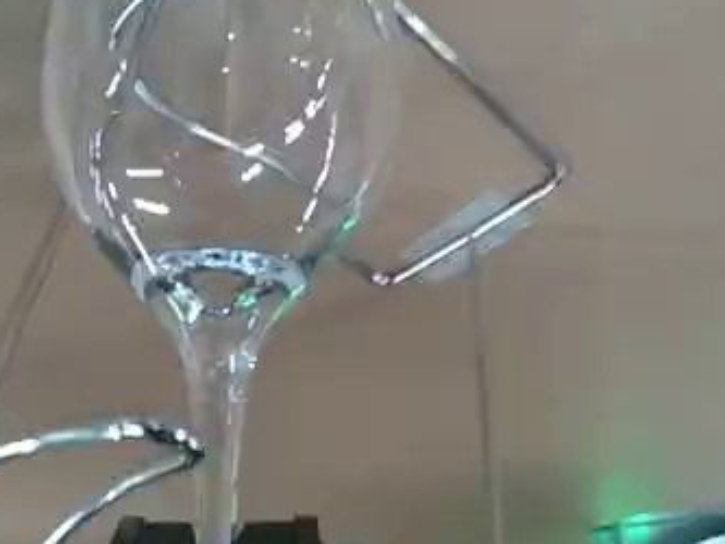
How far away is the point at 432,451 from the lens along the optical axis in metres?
0.585

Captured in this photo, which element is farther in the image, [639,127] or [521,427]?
[521,427]

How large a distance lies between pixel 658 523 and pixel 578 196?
341mm

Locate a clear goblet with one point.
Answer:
[223,46]

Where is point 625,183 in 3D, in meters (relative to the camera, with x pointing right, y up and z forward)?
(0.125, 0.042, 0.420)

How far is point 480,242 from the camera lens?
446 millimetres

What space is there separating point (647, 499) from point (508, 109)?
36.3 cm

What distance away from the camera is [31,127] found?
0.393 meters

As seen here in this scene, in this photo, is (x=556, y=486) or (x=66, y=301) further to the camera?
(x=556, y=486)

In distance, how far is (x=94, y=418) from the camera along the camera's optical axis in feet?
1.850

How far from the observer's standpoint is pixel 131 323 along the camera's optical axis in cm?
49.3

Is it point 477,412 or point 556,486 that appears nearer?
point 477,412

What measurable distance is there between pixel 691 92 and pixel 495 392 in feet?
0.740

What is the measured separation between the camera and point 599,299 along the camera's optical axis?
0.478 meters

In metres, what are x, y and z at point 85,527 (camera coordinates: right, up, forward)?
(-0.229, -0.213, 0.673)

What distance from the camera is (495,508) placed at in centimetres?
63.7

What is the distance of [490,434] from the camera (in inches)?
22.42

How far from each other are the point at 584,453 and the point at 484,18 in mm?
337
